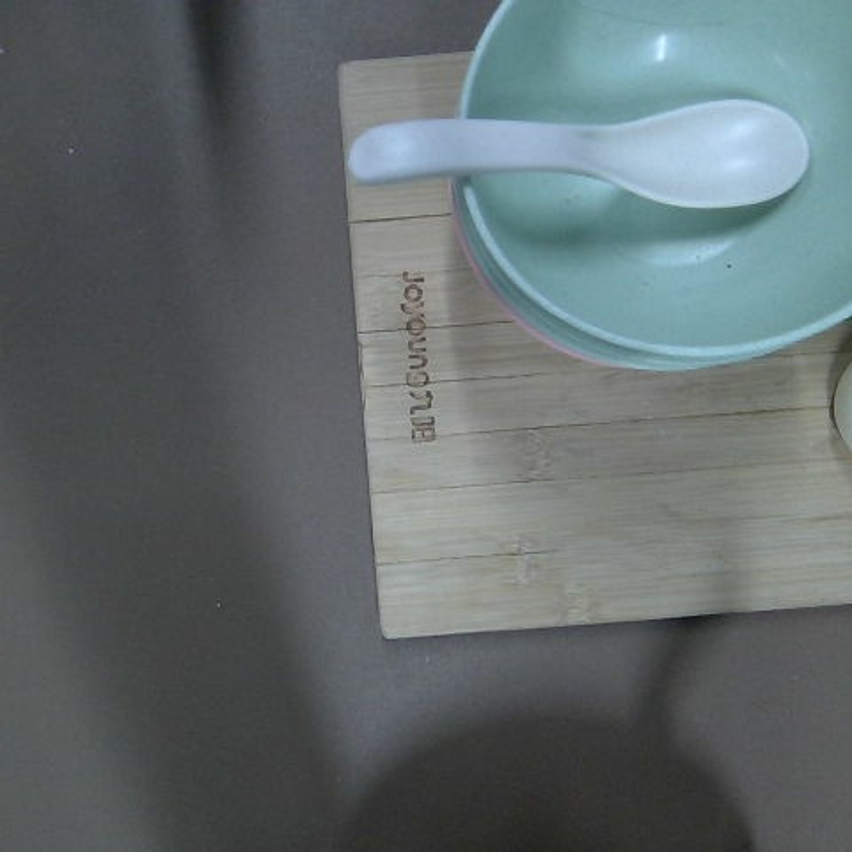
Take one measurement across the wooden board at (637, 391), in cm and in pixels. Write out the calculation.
True size ~ 19.7 cm
Opposite edges: (364, 412), (837, 377)
Size in the image = sqrt((837 - 364)**2 + (412 - 377)**2) = 474 px
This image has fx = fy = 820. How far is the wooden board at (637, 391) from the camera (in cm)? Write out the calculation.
Distance = focal length * true size / size in the image = 820 * 19.7 / 474 = 34.1 cm
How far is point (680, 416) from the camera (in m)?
0.343
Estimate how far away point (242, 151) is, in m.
0.346
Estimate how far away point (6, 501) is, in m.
0.361
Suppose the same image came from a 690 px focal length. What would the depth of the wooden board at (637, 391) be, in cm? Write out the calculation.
Distance = focal length * true size / size in the image = 690 * 19.7 / 474 = 28.7 cm
